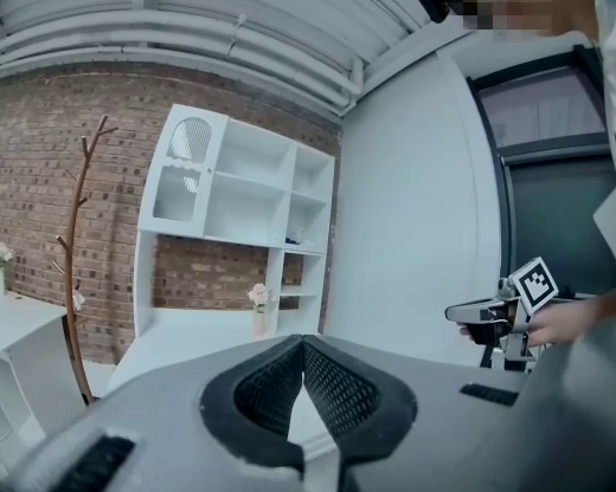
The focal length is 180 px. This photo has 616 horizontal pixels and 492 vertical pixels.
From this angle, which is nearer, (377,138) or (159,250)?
(159,250)

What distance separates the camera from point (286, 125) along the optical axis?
1306mm

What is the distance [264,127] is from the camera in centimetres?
121.0

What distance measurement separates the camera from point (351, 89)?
1.10 m

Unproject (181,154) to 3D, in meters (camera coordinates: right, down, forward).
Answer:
(-0.574, -0.429, 0.668)

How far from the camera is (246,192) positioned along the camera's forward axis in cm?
100.9

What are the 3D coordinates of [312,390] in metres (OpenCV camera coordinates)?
(0.003, 0.087, 0.089)

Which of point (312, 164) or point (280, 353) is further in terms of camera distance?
point (312, 164)

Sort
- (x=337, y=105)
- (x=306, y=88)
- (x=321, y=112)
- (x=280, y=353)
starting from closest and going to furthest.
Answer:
(x=280, y=353) → (x=306, y=88) → (x=337, y=105) → (x=321, y=112)

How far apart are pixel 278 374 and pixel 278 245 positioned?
87.6 cm

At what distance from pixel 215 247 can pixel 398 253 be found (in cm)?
113.7

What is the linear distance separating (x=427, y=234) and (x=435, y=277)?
23.9 centimetres

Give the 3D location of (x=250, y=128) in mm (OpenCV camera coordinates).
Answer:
(-308, -650, 857)

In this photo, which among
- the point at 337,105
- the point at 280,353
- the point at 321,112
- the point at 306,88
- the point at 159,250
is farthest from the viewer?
the point at 321,112

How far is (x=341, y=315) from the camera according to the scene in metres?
1.35

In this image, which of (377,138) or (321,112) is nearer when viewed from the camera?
(377,138)

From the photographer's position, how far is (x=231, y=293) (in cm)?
108.7

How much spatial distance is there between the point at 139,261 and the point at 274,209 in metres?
0.77

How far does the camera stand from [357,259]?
51.83 inches

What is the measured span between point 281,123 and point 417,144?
102.2cm

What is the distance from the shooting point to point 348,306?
1311 millimetres

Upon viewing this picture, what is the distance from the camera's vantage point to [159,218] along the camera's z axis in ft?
2.07

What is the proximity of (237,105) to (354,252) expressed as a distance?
1430 millimetres
